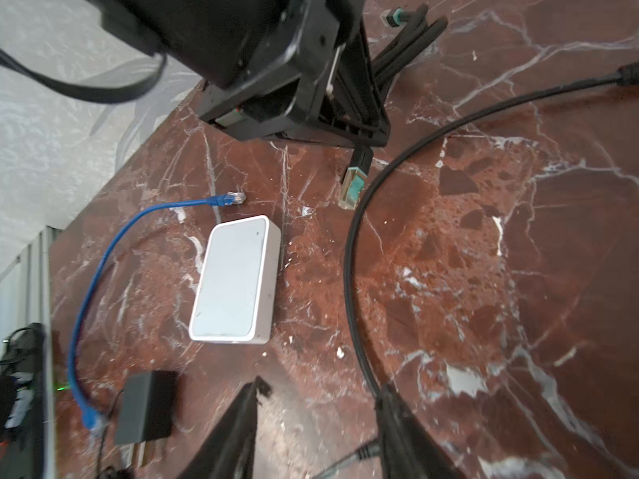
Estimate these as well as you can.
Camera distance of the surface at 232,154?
0.346 m
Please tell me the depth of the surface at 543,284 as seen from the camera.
0.164 m
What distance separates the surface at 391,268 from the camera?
0.204 m
